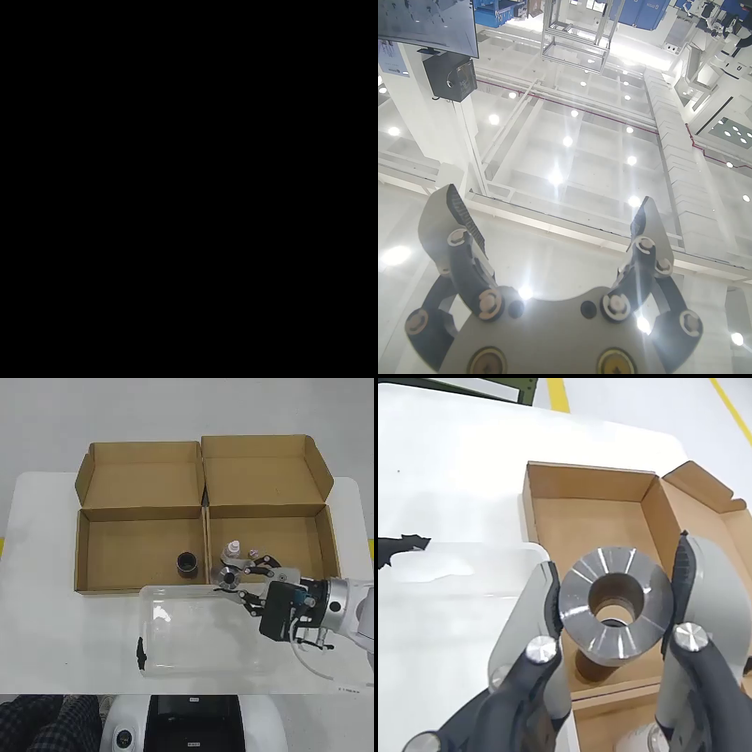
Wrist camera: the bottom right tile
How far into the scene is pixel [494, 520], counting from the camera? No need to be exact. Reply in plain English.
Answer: The estimated depth of pixel [494, 520] from the camera is 50 cm.
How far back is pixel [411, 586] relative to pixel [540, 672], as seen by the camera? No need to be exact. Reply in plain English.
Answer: The camera's distance to pixel [411, 586] is greater than its distance to pixel [540, 672] by 31 cm.
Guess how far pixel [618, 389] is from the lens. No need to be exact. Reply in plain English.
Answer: From where the picture was taken, pixel [618, 389] is about 194 cm away.
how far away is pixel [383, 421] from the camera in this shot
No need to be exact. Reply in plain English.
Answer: The distance between the camera and pixel [383, 421] comes out to 55 cm.
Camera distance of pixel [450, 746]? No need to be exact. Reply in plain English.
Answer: The camera sees pixel [450, 746] at a depth of 8 cm.
